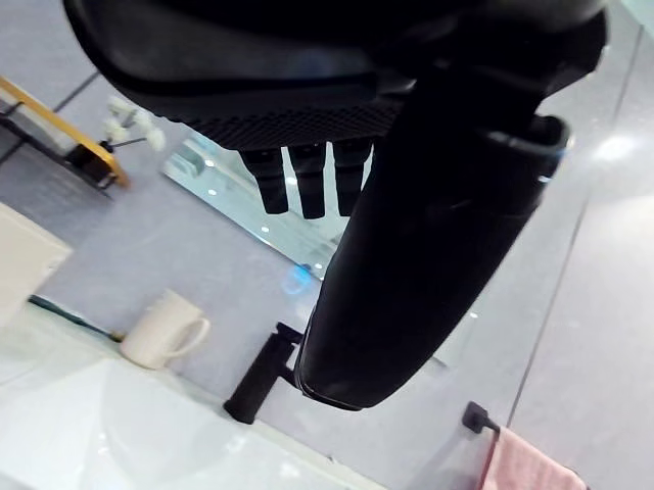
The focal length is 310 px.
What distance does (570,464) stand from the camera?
2.772ft

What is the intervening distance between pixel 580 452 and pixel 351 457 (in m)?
0.68

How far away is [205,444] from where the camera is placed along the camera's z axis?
0.49m

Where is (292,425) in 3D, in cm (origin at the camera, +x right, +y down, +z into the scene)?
(-9.9, 35.1, 65.4)

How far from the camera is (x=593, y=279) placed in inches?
36.53

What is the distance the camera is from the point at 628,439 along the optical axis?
2.919ft

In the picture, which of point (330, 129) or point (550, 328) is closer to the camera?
point (330, 129)

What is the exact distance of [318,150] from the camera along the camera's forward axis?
119 mm

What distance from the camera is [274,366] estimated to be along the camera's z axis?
57.2 centimetres

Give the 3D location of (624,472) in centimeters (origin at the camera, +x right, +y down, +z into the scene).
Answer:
(82.7, 61.6, 87.0)

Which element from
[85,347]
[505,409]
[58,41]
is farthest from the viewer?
[505,409]

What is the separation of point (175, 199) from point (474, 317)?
765 millimetres

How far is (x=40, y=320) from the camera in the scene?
45.0 cm

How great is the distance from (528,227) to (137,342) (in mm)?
979

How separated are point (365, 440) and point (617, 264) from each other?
0.94 m

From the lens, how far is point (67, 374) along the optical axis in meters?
0.36

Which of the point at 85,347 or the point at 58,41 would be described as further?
the point at 58,41
